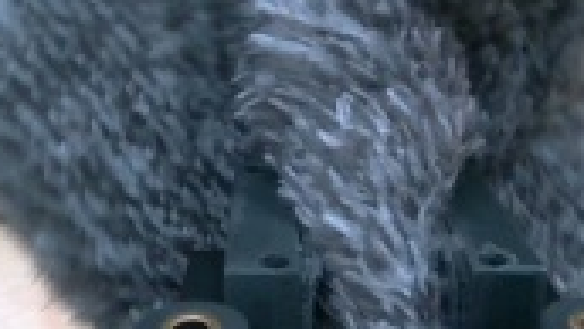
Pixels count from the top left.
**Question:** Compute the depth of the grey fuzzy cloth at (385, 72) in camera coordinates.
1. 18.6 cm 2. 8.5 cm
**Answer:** 2.

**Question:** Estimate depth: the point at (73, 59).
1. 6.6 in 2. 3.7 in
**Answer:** 2.

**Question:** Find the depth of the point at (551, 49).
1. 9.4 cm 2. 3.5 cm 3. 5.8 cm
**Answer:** 1.

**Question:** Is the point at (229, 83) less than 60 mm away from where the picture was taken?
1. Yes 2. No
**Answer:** 2.

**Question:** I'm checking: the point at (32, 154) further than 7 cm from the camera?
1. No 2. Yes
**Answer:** 2.

